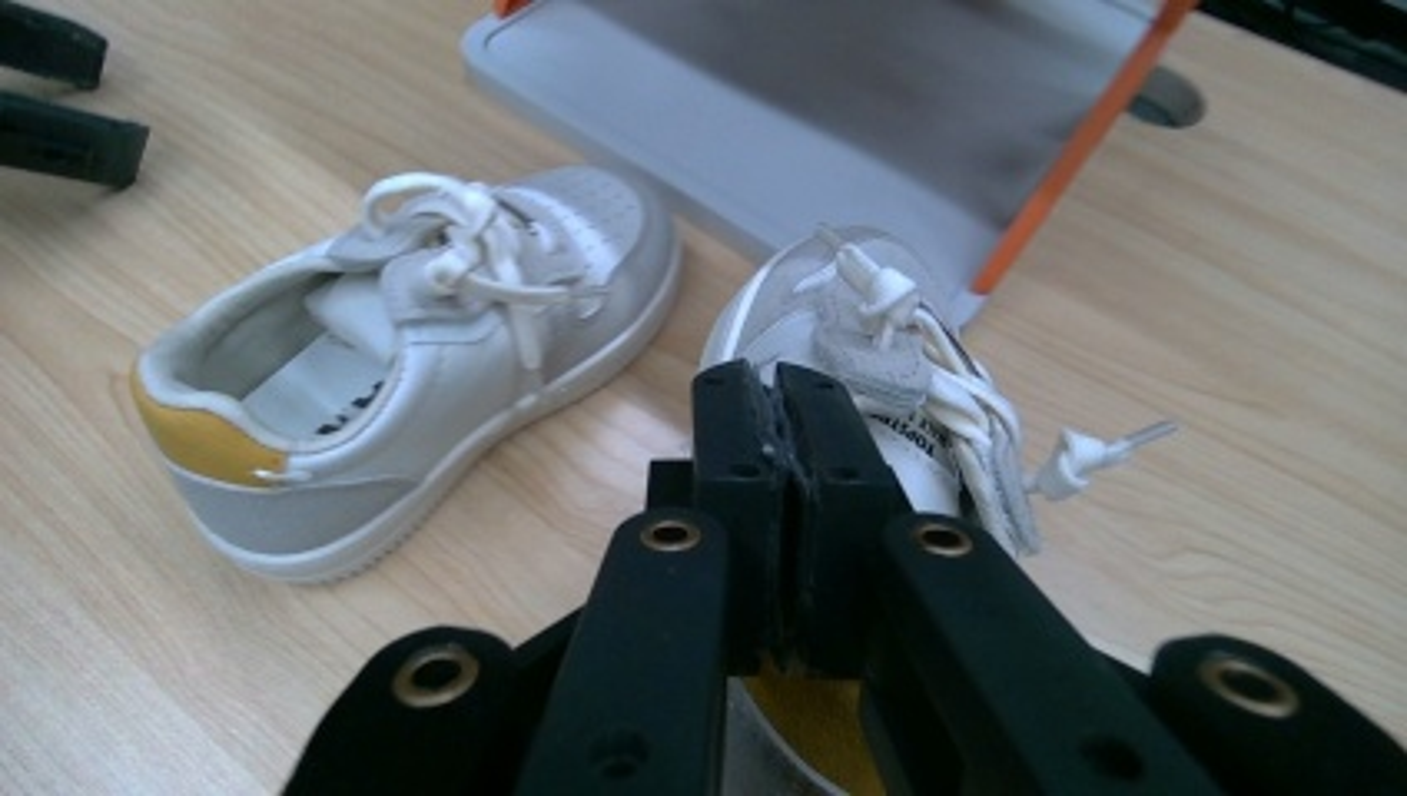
Give me the depth of the sneaker at 353,373.
19.5 cm

Looking at the sneaker at 353,373, how wide is it?
6.7 cm

I'm curious how long the sneaker at 353,373 is.
14.9 cm

